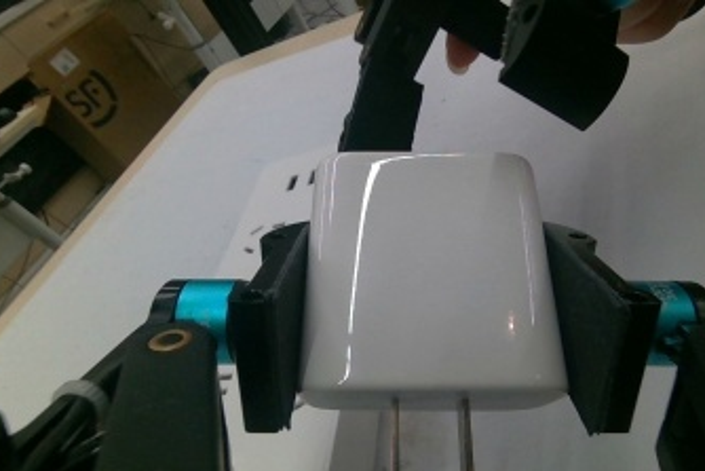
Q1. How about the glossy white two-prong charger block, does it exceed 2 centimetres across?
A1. Yes

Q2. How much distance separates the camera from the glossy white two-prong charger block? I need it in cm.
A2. Approx. 8.8 centimetres

